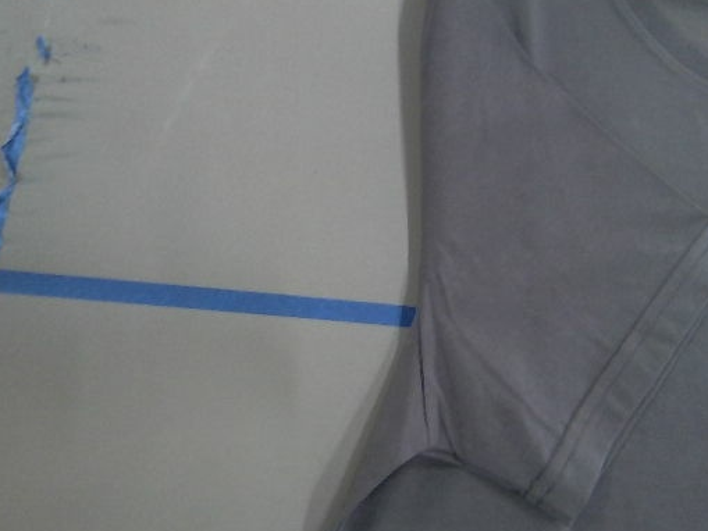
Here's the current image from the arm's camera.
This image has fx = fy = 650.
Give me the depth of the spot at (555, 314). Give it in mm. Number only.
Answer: 302
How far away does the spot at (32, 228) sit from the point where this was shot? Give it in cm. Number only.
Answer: 28.1
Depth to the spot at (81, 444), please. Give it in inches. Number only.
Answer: 10.3
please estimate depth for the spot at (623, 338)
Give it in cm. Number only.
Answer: 30.5
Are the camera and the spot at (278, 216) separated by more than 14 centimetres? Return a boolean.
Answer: true
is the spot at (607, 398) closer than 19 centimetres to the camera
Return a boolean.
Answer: false
